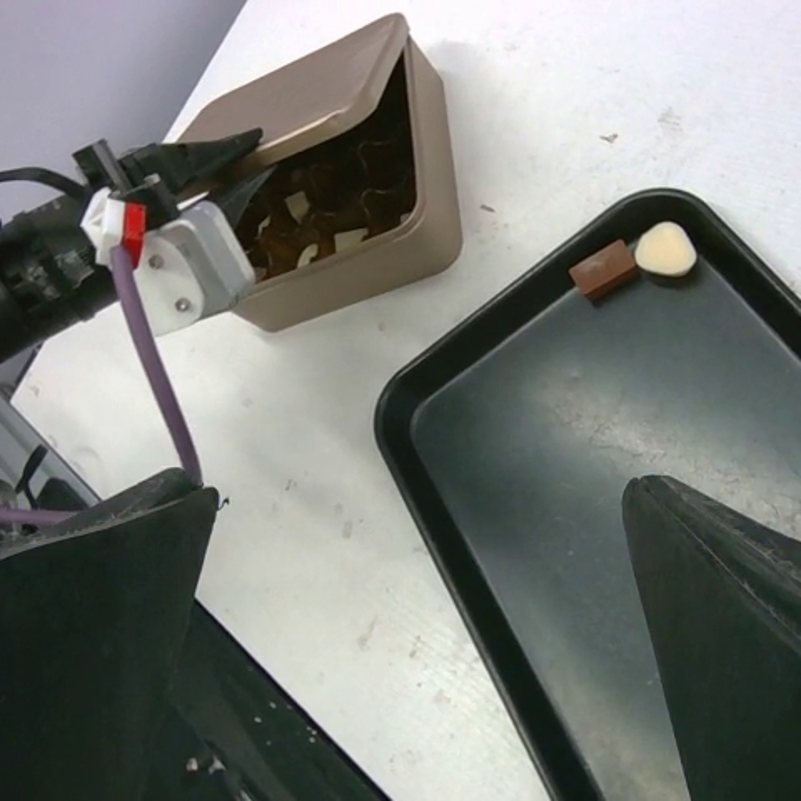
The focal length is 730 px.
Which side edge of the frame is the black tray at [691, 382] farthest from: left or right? Left
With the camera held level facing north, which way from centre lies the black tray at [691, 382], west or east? East
